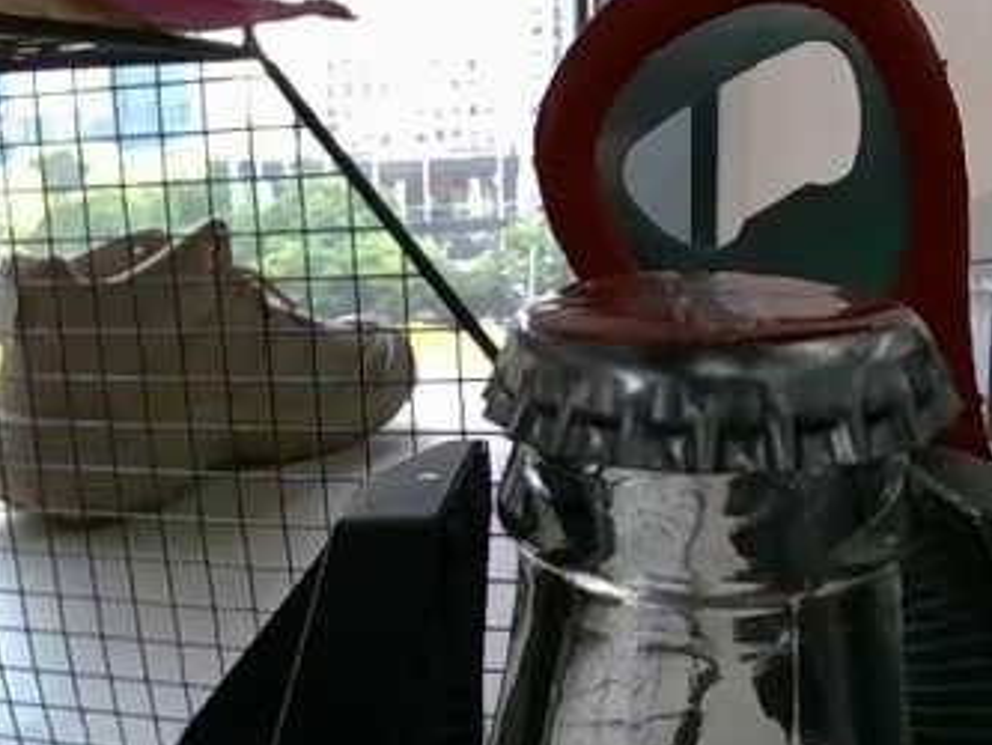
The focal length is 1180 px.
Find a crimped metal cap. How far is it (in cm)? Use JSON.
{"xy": [636, 371], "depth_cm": 7.4}
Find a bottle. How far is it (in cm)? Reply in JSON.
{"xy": [662, 555], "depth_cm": 7.7}
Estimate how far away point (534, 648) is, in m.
0.083
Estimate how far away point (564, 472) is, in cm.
7.7
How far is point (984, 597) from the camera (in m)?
0.074
